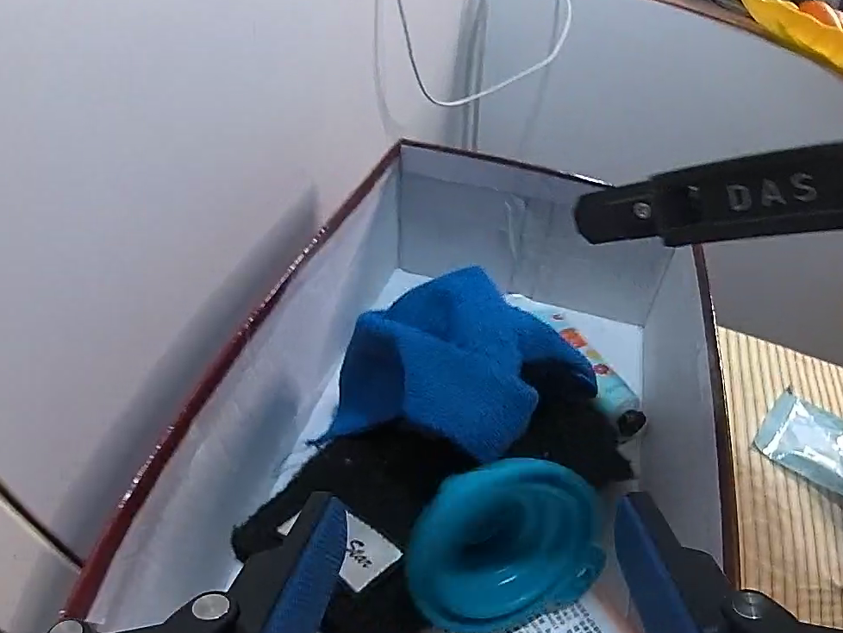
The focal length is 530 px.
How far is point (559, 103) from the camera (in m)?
0.58
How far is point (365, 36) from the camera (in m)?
0.29
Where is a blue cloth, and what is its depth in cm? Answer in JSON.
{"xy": [436, 360], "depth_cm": 17.9}
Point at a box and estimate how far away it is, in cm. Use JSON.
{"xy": [431, 212], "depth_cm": 33.7}
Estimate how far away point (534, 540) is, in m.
0.16
